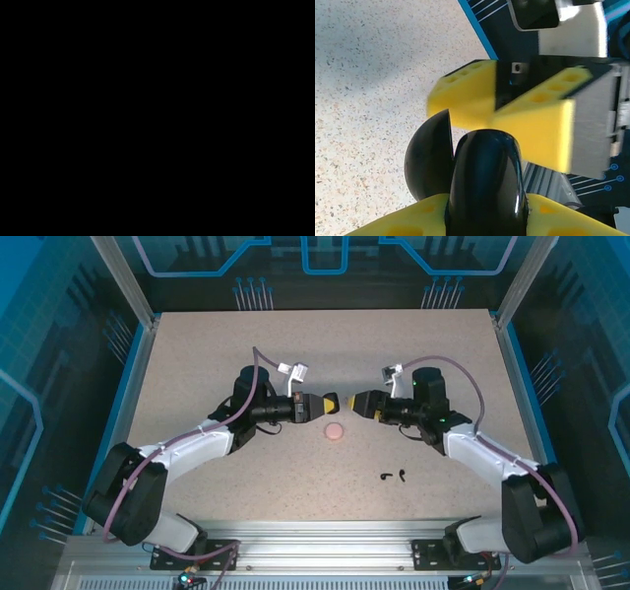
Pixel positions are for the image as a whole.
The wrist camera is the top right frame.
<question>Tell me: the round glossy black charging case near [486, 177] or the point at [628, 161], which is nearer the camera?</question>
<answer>Going with the round glossy black charging case near [486, 177].</answer>
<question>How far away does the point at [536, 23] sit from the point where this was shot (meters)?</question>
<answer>0.185 meters from the camera.</answer>
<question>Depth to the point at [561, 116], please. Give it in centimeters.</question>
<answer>It's roughly 11.9 centimeters from the lens.</answer>
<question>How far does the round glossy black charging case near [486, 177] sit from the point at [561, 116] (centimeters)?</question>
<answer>Somewhere around 6.2 centimeters.</answer>
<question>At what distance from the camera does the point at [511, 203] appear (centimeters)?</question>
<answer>Roughly 6.9 centimeters from the viewpoint.</answer>
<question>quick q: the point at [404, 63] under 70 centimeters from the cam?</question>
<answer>Yes.</answer>
